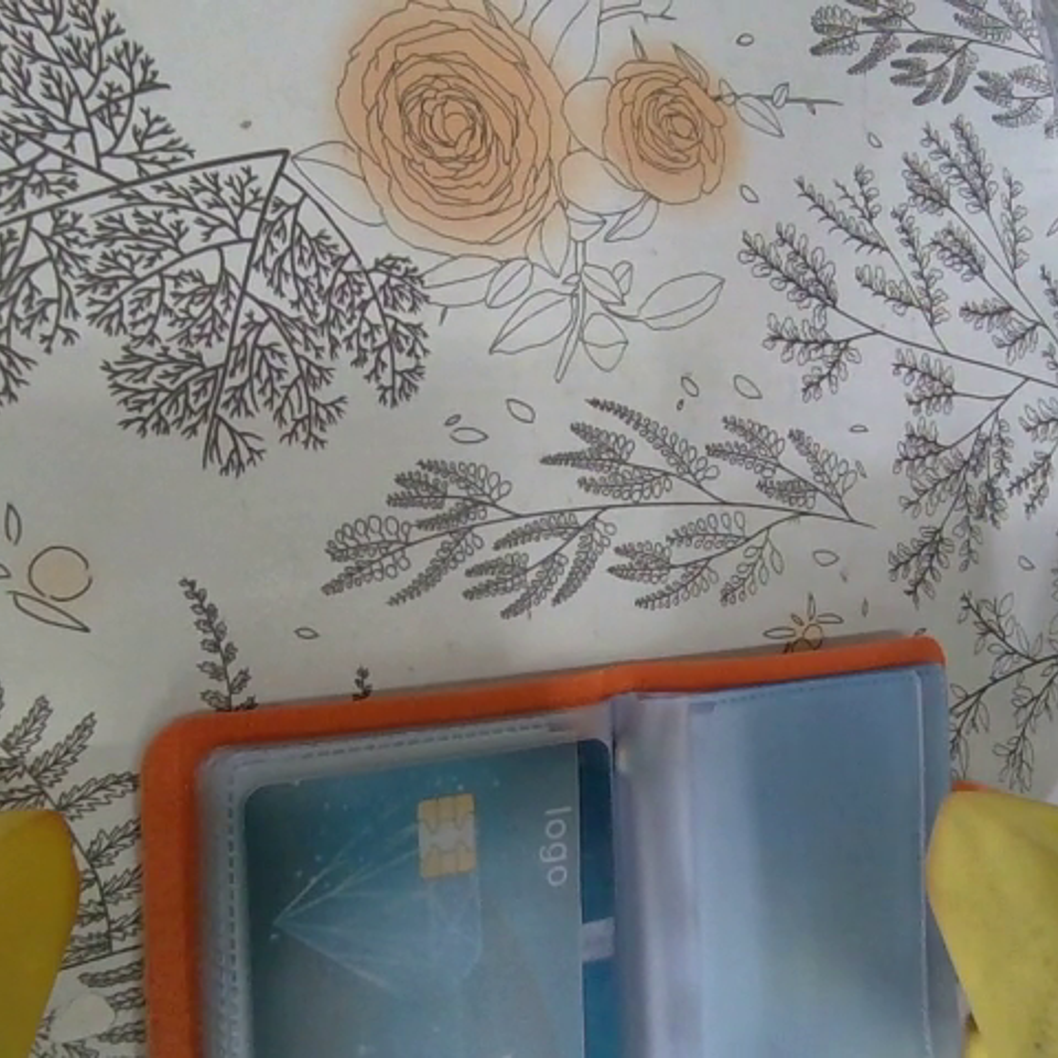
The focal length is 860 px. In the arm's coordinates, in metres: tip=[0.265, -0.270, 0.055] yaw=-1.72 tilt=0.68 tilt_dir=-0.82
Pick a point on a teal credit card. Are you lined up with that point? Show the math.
Teal credit card: pixel (428, 902)
Going straight down, the gripper lands at: (412, 793)
Offset right in the picture ≈ 0.002 m
Offset up in the picture ≈ -0.016 m
Picture right, in the arm's axes = (cos(yaw), sin(yaw)) = (cos(-1.72), sin(-1.72)) = (-0.149, -0.989)
Picture up, in the arm's axes = (-sin(yaw), cos(yaw)) = (0.989, -0.149)
Move = offset right * picture right + offset up * picture up = 0.002 * (-0.149, -0.989) + (-0.016) * (0.989, -0.149) = (-0.016, 0.000) m
New position = tip + move = (0.265, -0.270) + (-0.016, 0.000) = (0.249, -0.270) m
Distance to move = sqrt((-0.016)^2 + 0.000^2) = 0.016 m
Lined up (within 0.02 m)? 0.016 < 0.02, so yes
